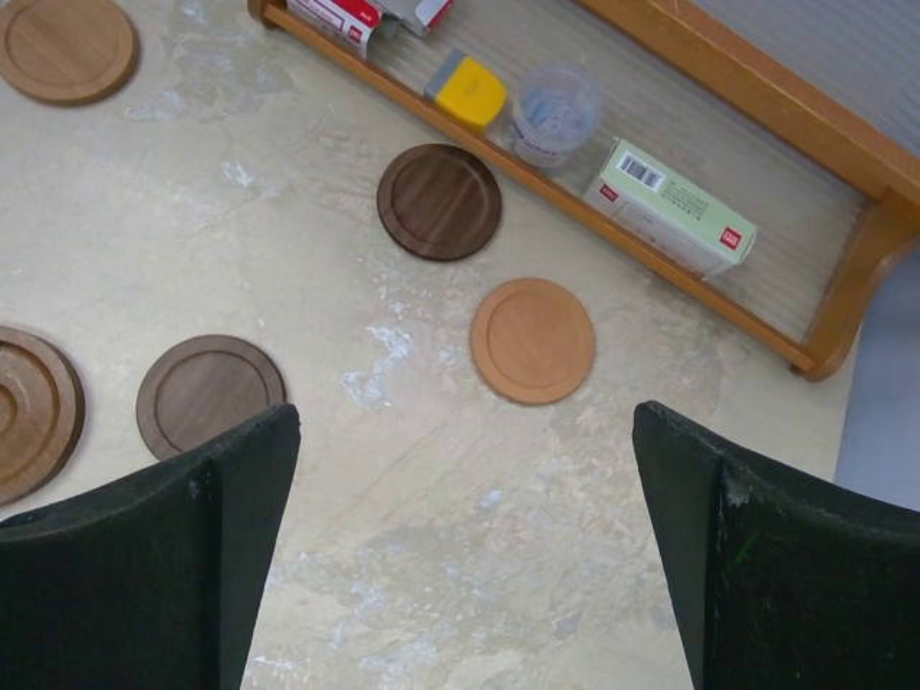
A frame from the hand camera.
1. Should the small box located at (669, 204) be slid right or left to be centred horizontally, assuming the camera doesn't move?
left
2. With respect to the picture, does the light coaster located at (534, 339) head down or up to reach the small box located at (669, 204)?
up
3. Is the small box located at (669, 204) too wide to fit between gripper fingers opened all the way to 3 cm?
yep
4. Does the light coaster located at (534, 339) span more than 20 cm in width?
nope
